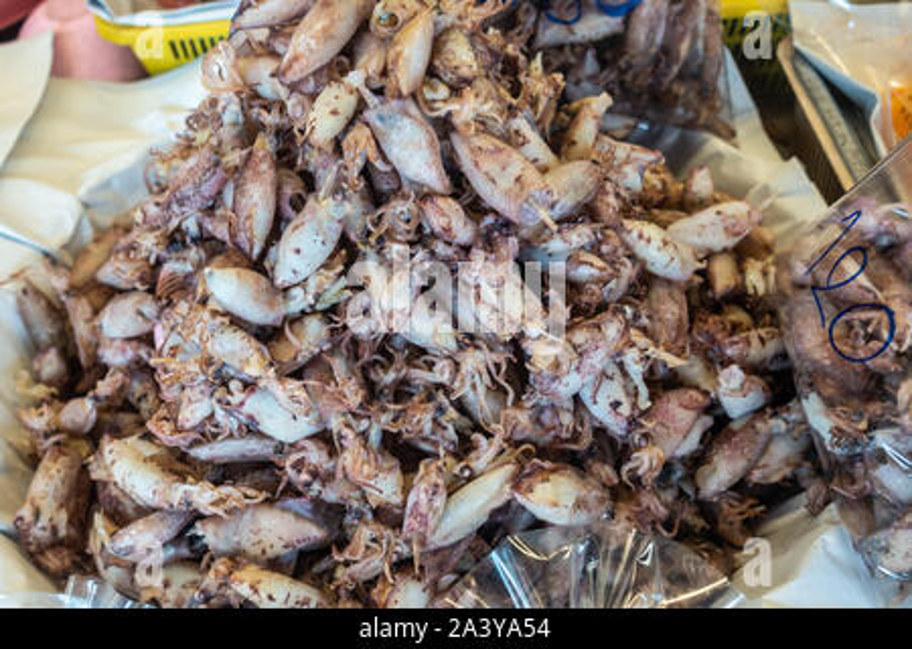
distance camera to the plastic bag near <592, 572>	60.1 cm
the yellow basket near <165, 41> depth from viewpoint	91.0 cm
